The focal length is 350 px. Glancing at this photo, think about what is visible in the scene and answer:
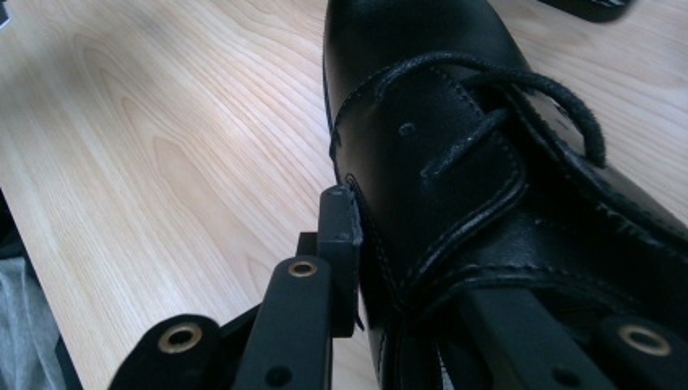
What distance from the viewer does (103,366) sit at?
212 millimetres

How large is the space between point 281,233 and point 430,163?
14.1 cm

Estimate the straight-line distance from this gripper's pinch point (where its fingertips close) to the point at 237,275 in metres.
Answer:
0.126

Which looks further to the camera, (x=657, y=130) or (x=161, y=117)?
(x=161, y=117)

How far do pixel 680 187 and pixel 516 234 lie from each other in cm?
15.1

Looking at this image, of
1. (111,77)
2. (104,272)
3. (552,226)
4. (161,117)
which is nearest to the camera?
(552,226)

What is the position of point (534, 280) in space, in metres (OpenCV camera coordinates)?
(0.036, 0.016, 0.065)

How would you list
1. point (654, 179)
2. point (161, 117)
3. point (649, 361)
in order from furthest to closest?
point (161, 117)
point (654, 179)
point (649, 361)

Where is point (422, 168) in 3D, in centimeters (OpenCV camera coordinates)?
(1.9, -0.6, 8.3)

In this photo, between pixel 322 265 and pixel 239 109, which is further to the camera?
pixel 239 109

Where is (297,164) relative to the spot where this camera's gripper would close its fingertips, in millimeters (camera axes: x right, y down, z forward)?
(-37, -25, 109)

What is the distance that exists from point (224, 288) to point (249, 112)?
0.119m

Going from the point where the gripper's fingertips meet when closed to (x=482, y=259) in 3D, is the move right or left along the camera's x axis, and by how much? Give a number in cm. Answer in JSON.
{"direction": "right", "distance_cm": 1.9}

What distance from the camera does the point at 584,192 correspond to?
0.242ft

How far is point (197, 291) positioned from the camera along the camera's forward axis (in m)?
0.211

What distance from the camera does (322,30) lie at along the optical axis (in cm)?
25.3

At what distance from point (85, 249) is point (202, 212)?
9.5 cm

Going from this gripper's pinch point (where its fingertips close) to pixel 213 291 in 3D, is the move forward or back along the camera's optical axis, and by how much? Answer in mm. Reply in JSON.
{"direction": "forward", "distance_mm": 96}

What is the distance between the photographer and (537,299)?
66 mm

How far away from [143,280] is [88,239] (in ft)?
0.205

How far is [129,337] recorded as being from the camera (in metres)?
0.214

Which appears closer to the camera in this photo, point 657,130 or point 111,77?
point 657,130

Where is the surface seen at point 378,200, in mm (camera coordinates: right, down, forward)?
(9, 2, 89)

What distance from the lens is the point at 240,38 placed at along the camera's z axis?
0.895 feet

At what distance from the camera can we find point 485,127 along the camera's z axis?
8.3 centimetres

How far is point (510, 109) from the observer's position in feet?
0.282

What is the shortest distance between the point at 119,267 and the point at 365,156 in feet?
0.701
